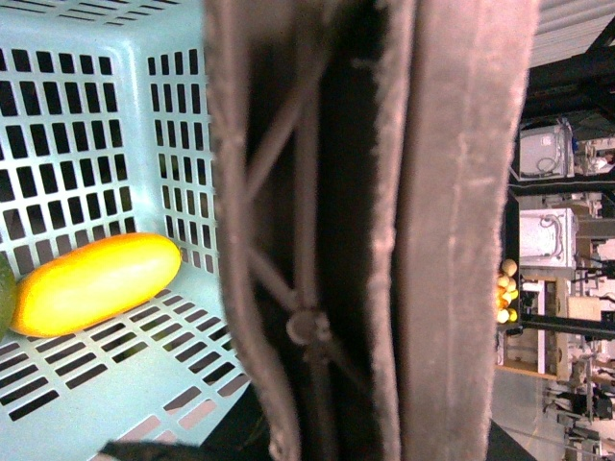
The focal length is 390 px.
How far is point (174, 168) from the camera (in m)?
0.320
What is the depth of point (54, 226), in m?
0.287
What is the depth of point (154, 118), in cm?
30.7
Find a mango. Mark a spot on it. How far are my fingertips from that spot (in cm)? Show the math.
Where the fingertips would meet: pixel (340, 316), depth: about 10.2 cm
Mango: pixel (96, 284), depth: about 27.1 cm
Ahead = object depth - fingertip depth = 27.1 - 10.2 = 16.9 cm
Right of the fingertips: about -15.9 cm
Down from the fingertips: about 1.4 cm
Distance = sqrt(ahead^2 + right^2 + down^2) = sqrt(16.9^2 + (-15.9)^2 + 1.4^2) = 23.2 cm
